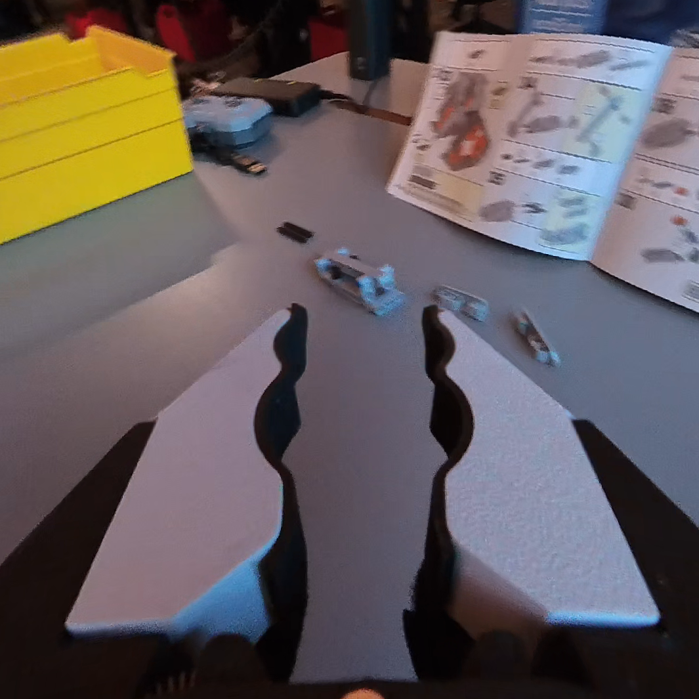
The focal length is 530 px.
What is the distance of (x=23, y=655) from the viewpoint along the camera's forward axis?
0.061 meters

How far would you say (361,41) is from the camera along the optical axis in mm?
654

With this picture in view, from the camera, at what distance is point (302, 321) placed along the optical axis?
0.136 meters

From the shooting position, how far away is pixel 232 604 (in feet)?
0.221

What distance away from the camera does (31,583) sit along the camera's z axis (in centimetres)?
6.9

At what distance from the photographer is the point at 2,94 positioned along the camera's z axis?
565mm

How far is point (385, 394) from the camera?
0.280 m

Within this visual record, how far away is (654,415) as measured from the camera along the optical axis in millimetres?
246
